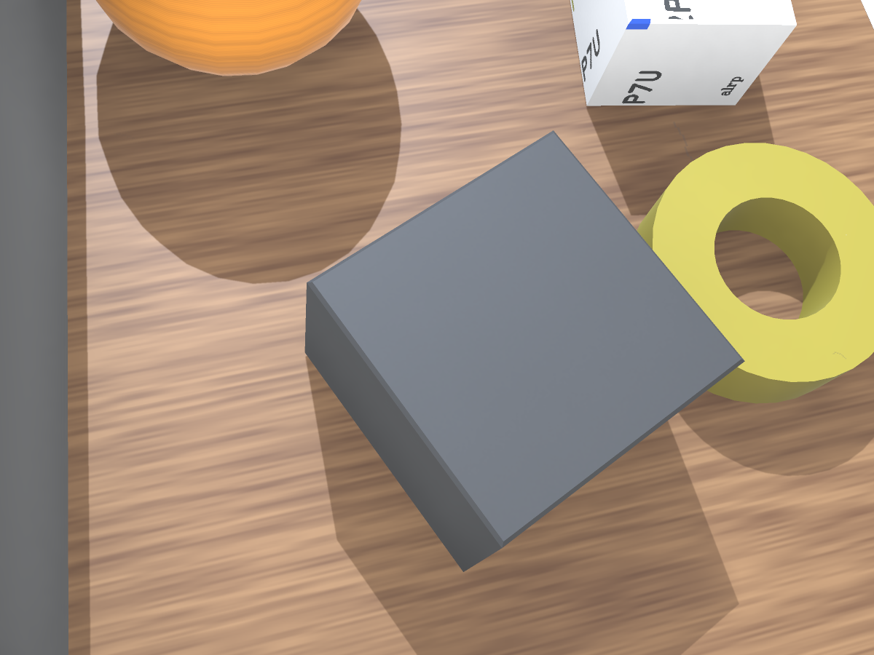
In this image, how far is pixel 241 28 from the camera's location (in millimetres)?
213

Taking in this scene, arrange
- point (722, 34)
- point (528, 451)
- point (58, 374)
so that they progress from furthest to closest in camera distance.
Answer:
1. point (722, 34)
2. point (58, 374)
3. point (528, 451)

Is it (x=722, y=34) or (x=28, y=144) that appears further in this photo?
(x=722, y=34)

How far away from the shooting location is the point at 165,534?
21.5 cm

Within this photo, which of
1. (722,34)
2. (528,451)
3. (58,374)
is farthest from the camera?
(722,34)

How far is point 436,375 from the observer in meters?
0.187

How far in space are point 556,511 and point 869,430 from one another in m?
0.084

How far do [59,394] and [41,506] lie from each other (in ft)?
0.100

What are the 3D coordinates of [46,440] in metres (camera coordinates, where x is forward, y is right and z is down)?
(0.198, -0.079, 0.023)

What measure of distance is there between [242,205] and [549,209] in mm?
82

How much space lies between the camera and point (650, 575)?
0.226 metres

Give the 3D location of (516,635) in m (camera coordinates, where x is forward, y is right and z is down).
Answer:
(0.218, 0.018, 0.068)

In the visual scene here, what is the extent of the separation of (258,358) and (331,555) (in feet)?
0.160

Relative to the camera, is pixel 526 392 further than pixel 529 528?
No

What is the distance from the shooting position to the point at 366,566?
0.218m

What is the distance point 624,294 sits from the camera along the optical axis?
198 millimetres

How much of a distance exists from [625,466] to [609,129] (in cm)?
9.2

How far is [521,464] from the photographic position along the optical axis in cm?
18.3

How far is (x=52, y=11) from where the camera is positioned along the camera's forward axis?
237 mm

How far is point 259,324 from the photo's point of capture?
234mm

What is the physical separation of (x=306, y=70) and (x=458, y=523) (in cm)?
12.9

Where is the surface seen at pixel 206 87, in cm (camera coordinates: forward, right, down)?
(25.3, -5.9, -6.2)
